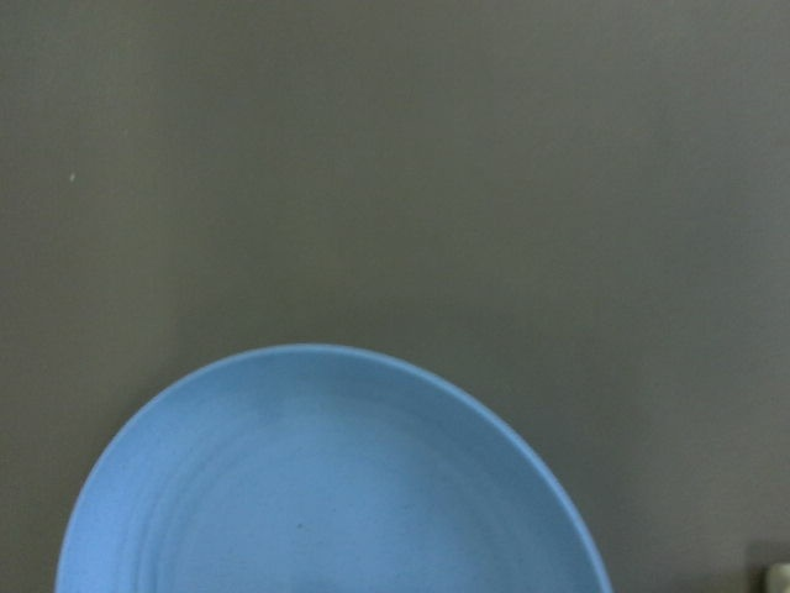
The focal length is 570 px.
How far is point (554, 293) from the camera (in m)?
0.227
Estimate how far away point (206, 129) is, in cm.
26.5
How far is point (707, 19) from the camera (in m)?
0.217
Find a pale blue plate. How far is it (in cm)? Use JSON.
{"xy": [291, 468], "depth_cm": 24.4}
